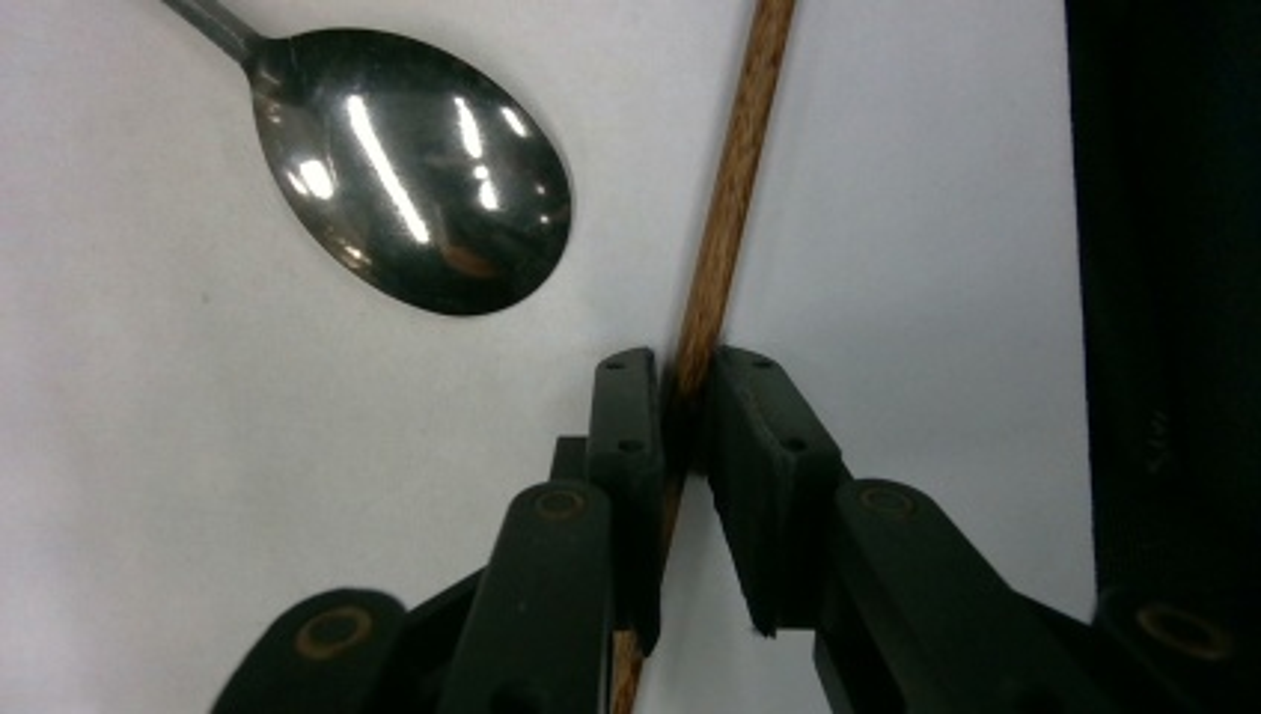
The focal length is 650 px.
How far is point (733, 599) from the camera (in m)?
0.116
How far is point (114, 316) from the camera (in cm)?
11.2
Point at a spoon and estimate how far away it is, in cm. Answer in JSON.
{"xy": [417, 171], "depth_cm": 10.2}
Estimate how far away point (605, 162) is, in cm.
10.4
